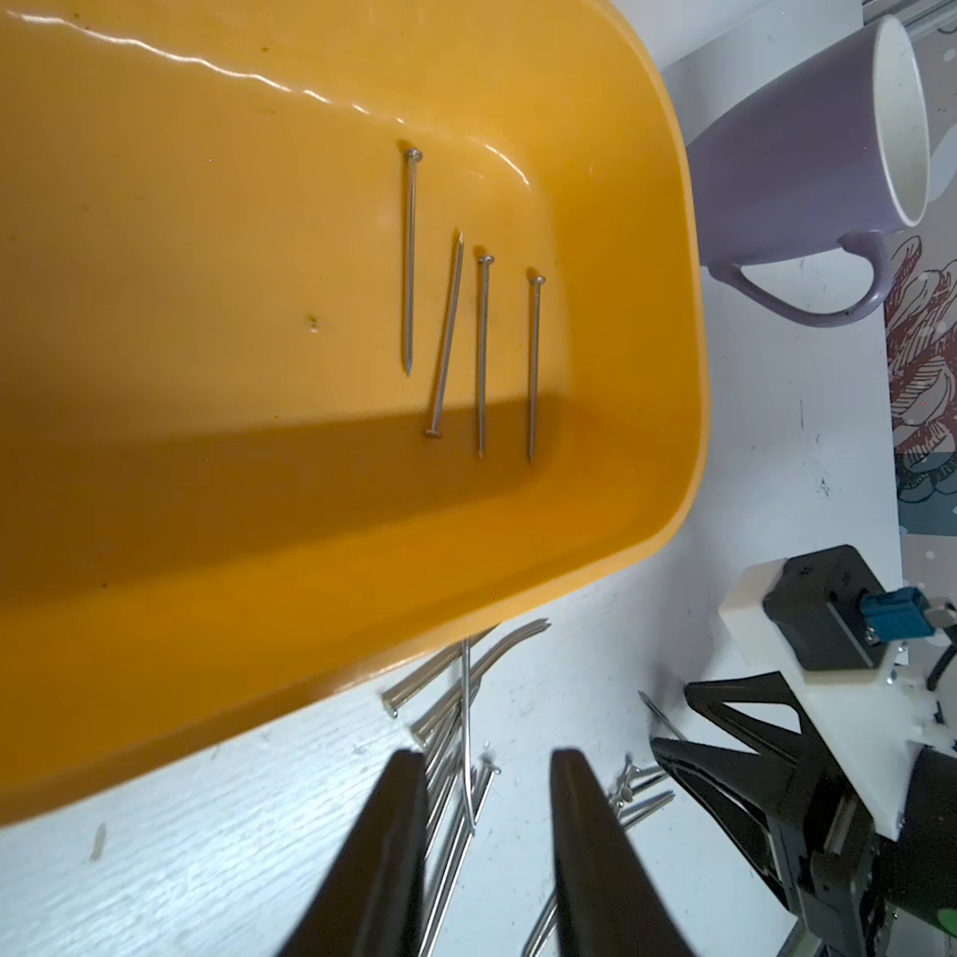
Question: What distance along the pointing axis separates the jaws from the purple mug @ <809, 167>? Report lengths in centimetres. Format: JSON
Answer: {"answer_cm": 20.2}

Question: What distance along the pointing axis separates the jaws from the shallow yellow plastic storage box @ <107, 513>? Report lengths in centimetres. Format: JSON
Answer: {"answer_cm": 5.4}

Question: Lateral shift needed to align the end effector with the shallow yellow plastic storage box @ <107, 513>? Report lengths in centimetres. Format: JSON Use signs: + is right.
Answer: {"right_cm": -9.8}

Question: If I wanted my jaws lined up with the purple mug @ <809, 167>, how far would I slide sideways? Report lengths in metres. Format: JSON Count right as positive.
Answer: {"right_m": 0.138}

